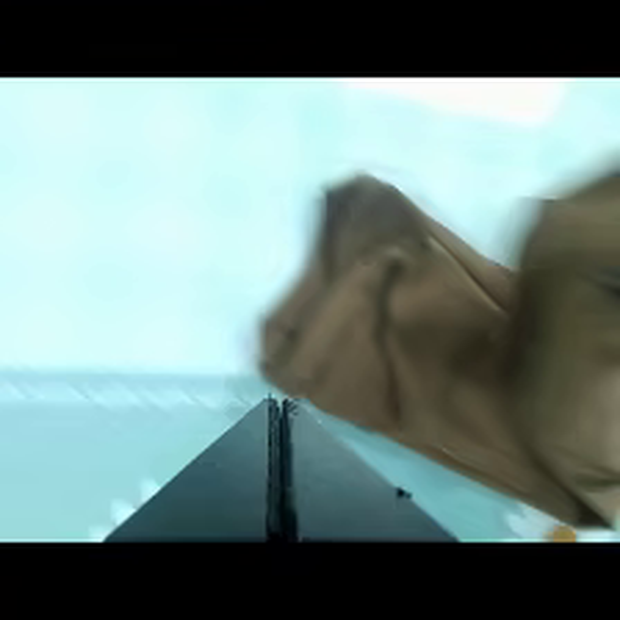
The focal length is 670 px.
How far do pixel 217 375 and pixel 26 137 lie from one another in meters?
0.199

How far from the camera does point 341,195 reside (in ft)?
1.681

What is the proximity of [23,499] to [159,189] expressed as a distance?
0.218 meters

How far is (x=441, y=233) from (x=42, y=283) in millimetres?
305

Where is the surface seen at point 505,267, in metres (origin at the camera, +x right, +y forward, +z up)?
(0.181, 0.556, 0.045)

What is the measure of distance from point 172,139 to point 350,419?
0.773 ft

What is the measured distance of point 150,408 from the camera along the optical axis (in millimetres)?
426

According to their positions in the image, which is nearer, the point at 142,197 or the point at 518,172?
the point at 142,197

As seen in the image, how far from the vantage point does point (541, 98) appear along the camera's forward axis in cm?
61.2

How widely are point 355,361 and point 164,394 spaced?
0.143 meters

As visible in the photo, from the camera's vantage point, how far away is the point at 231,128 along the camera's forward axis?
487 millimetres

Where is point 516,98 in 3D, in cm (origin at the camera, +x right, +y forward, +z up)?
(20.5, 60.0, 20.1)

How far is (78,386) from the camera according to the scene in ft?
1.354

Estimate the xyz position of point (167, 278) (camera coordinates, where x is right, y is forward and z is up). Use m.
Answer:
(-0.082, 0.449, 0.029)

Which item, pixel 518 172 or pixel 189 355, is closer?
pixel 189 355

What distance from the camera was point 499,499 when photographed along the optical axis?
1.693 ft

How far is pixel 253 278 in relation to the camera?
473 mm

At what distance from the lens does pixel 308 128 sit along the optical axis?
511 millimetres

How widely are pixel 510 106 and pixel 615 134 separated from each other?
12.5cm

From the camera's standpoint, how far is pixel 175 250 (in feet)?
1.494
